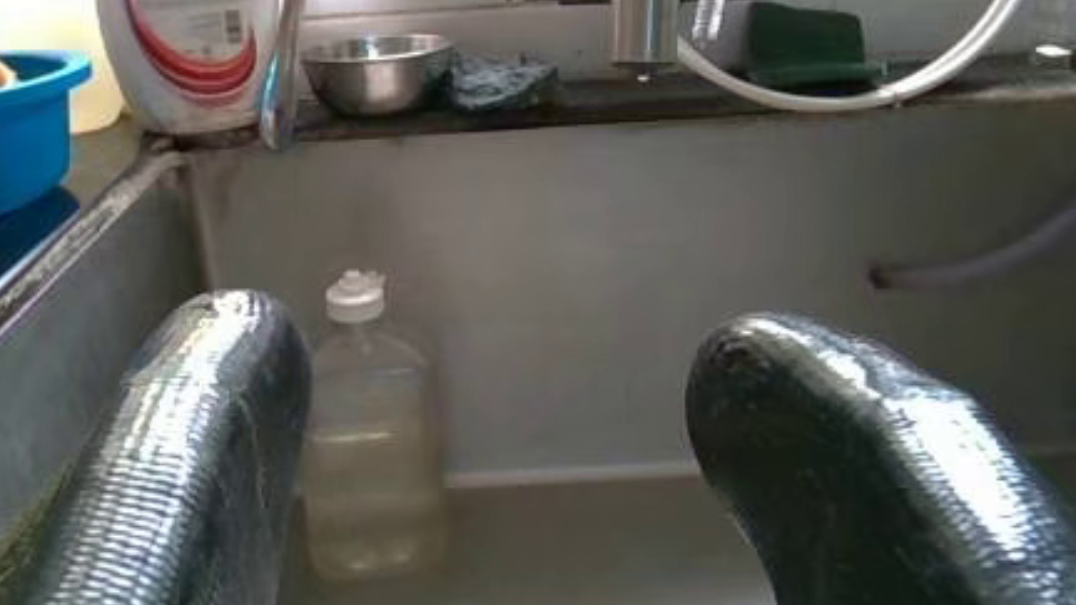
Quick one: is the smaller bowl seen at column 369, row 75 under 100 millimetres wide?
yes

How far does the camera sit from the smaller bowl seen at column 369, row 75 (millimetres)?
526

